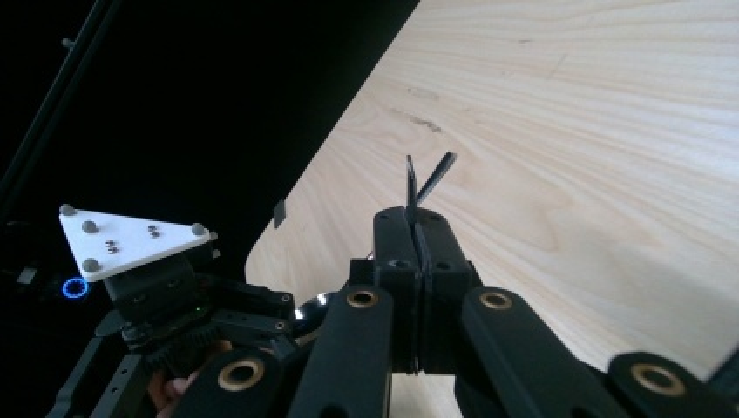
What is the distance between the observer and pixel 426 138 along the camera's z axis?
0.981 feet

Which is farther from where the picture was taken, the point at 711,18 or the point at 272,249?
the point at 272,249

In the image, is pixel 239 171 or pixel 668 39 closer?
pixel 668 39

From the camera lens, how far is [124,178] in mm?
951

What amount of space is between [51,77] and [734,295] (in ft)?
3.658

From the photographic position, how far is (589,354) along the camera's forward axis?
144mm

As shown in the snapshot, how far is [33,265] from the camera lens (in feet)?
3.159

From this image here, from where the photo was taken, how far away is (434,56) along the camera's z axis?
353 mm

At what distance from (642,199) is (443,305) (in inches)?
4.94

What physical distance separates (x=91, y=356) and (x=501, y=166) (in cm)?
25.3

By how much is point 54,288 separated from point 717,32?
1309 mm

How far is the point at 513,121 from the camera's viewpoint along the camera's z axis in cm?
23.3

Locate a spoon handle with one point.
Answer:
(410,178)

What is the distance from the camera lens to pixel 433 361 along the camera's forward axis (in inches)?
3.23

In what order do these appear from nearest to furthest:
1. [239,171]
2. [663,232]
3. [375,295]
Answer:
1. [375,295]
2. [663,232]
3. [239,171]

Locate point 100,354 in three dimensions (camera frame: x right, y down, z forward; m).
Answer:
(-0.148, 0.081, 0.207)

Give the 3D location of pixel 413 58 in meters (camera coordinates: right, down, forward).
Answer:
(0.046, -0.153, 0.383)

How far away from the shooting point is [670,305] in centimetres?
13.1
